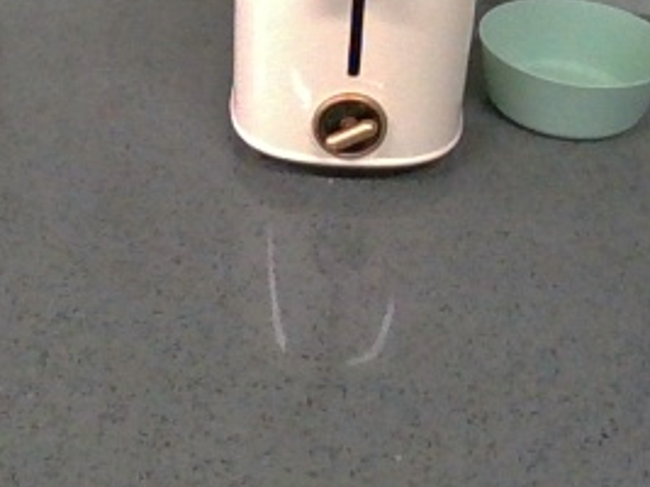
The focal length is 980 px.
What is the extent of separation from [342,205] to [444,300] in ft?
0.293

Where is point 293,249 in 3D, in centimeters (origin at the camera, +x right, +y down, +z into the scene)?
(-1.7, 0.2, 50.4)

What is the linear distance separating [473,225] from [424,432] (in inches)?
5.91

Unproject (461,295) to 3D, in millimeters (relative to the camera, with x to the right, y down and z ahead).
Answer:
(66, 24, 484)

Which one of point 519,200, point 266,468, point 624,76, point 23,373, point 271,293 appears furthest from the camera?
point 624,76

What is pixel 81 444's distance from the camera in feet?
1.306

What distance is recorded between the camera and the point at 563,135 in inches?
23.52

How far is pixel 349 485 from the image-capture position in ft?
1.282

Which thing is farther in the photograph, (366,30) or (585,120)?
(585,120)

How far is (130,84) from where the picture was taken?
2.088ft

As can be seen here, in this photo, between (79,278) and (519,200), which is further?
(519,200)

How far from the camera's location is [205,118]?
0.605m

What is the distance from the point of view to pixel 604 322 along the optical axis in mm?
474

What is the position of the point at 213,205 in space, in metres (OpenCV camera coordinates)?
(-0.062, -0.021, 0.532)

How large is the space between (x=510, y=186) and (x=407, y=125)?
7.7cm

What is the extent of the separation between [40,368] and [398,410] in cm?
15.6

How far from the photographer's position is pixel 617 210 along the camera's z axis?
54.7 cm

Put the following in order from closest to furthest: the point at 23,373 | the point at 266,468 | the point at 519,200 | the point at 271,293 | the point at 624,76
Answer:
the point at 266,468 < the point at 23,373 < the point at 271,293 < the point at 519,200 < the point at 624,76

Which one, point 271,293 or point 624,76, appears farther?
point 624,76

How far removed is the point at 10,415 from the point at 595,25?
0.459m

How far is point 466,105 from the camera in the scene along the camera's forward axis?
632 mm

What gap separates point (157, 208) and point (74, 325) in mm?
98

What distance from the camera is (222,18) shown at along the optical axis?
72.4 cm
